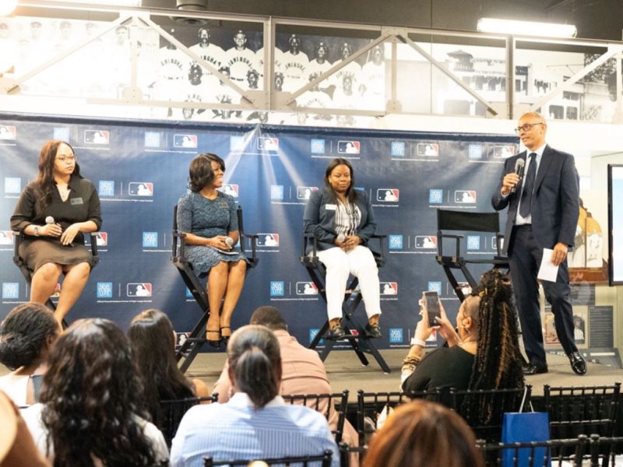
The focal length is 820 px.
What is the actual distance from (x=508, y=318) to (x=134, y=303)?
342cm

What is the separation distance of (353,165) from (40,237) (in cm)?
255

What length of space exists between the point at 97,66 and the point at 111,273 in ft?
11.5

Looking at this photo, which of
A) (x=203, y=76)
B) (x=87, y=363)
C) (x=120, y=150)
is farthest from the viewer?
(x=203, y=76)

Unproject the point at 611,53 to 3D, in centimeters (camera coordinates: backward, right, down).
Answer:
(-717, 262, -157)

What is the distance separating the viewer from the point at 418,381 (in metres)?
3.24

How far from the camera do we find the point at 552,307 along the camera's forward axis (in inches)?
202

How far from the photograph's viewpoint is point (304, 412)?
2.23 meters

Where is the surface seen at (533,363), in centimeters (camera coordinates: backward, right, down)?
(-520, 140, 82)

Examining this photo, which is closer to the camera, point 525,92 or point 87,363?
point 87,363

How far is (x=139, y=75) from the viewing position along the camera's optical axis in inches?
356

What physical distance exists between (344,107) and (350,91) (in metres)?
0.20

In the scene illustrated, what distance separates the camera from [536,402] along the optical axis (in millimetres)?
4070

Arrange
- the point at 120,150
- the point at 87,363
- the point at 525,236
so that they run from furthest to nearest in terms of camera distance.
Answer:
the point at 120,150, the point at 525,236, the point at 87,363

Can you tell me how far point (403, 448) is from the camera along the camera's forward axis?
1.35m

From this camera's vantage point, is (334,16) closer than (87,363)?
No

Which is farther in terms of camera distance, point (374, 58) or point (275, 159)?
point (374, 58)

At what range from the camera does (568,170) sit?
5084 millimetres

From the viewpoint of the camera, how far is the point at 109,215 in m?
6.10

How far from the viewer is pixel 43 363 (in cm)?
272

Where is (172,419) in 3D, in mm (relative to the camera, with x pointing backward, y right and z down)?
(-2861, -482, 647)

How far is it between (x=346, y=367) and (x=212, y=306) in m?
1.09

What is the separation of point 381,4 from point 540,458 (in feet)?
28.2
